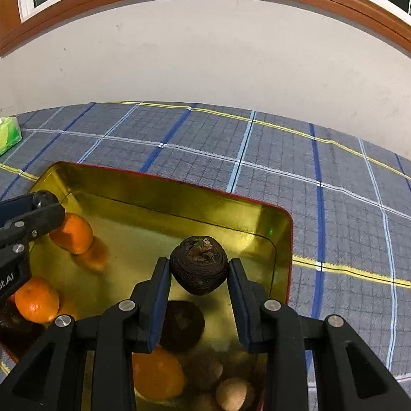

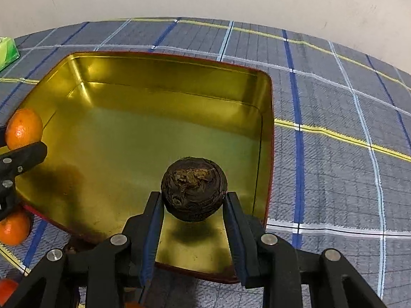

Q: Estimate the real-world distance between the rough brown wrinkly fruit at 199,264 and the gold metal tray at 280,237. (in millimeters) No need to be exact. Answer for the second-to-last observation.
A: 84
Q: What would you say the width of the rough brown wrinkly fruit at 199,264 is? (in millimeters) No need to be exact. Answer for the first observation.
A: 32
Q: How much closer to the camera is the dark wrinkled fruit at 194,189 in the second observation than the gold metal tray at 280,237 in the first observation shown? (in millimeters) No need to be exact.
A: 55
